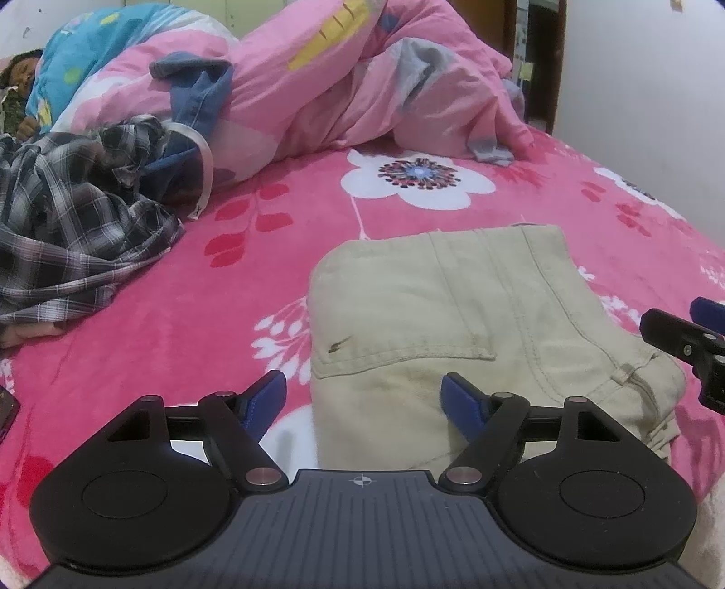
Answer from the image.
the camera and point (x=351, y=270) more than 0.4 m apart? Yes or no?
No.
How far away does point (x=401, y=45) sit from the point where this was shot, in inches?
About 19.1 in.
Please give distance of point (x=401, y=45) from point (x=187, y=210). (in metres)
About 0.463 m.
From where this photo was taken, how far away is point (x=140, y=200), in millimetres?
About 324 mm.
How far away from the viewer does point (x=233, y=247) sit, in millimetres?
About 356 mm.
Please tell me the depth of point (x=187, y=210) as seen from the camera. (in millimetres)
About 420 mm.
